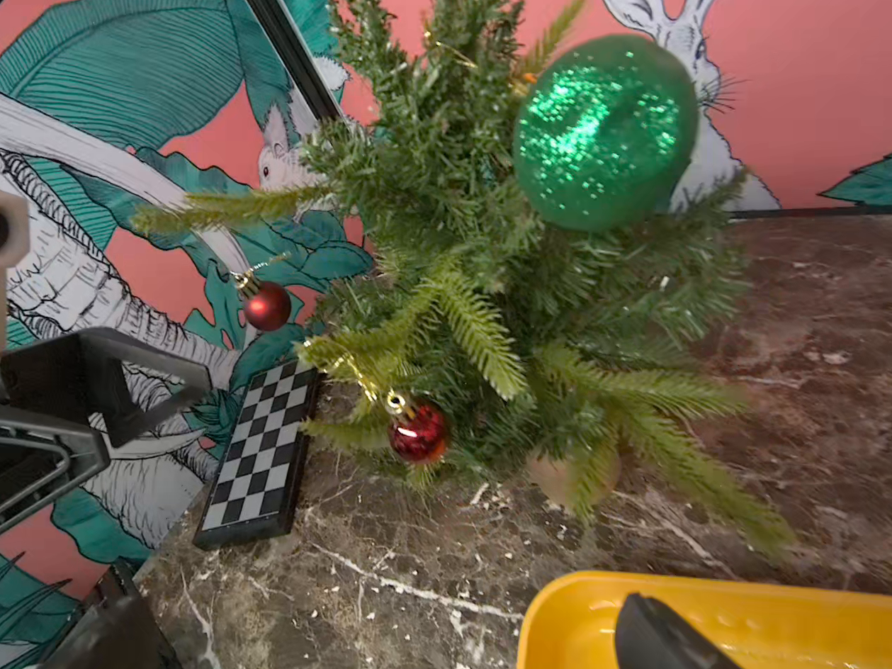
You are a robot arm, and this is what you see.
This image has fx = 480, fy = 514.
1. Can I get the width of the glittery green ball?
My estimate is 5.3 cm.
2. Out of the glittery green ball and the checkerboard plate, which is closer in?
The glittery green ball, by the look of it.
